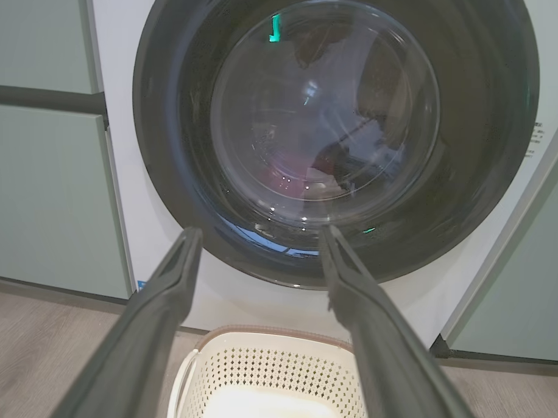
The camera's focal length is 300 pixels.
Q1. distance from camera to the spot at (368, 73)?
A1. The depth is 0.370 m.

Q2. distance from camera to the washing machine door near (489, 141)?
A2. The depth is 0.363 m.

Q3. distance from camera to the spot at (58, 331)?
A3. The depth is 0.652 m.

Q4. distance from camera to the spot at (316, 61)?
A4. The depth is 0.372 m.

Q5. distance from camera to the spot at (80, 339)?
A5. The depth is 0.640 m.

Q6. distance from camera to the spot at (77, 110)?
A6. The depth is 0.417 m.

